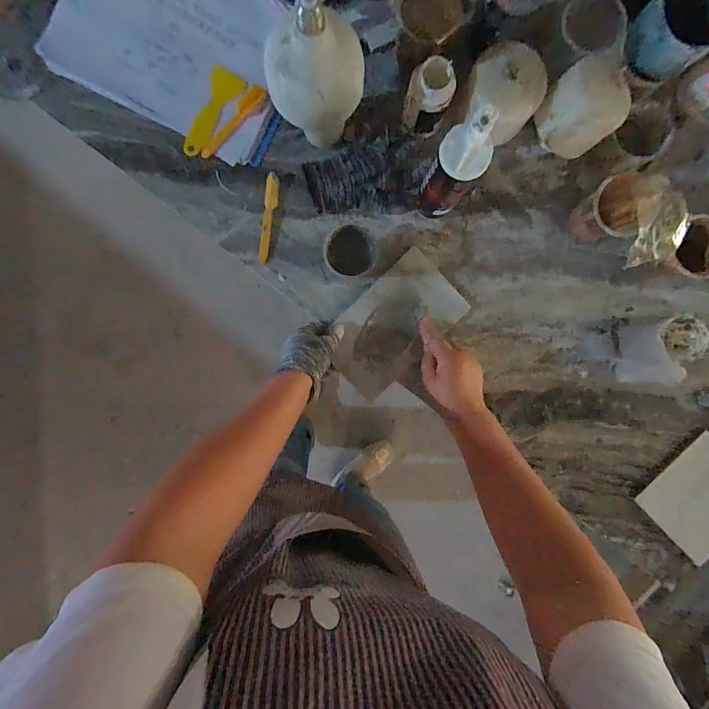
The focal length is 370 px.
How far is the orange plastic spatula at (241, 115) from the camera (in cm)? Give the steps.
Edges: (264, 88), (205, 159)
Physical size across the line of sight ~ 12.6 cm
Apparent size = sqrt((264 - 205)**2 + (159 - 88)**2) = 92 px
Distance = focal length * physical size / apparent size = 370 * 12.6 / 92 = 50.7 cm
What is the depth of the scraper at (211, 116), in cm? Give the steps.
Edges: (237, 75), (184, 154)
Physical size across the line of sight ~ 13.0 cm
Apparent size = sqrt((237 - 184)**2 + (154 - 75)**2) = 95 px
Distance = focal length * physical size / apparent size = 370 * 13.0 / 95 = 50.6 cm
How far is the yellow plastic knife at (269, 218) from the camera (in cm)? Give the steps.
Edges: (274, 172), (264, 264)
Physical size across the line of sight ~ 13.0 cm
Apparent size = sqrt((274 - 264)**2 + (264 - 172)**2) = 93 px
Distance = focal length * physical size / apparent size = 370 * 13.0 / 93 = 51.7 cm
